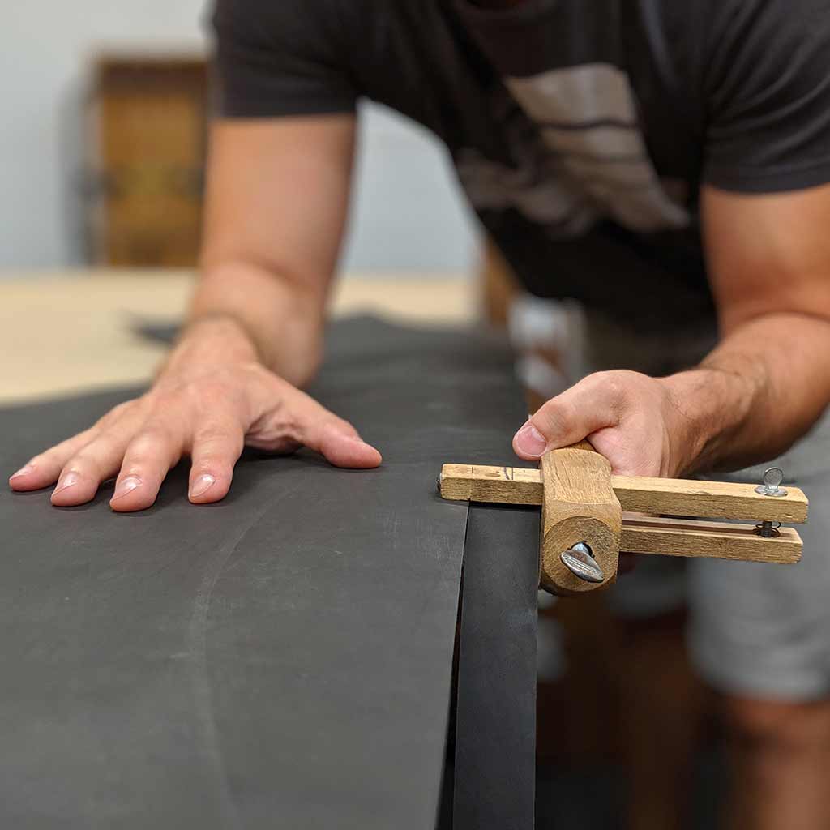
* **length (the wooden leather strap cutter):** 21.4 centimetres
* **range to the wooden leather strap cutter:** 87.9 centimetres
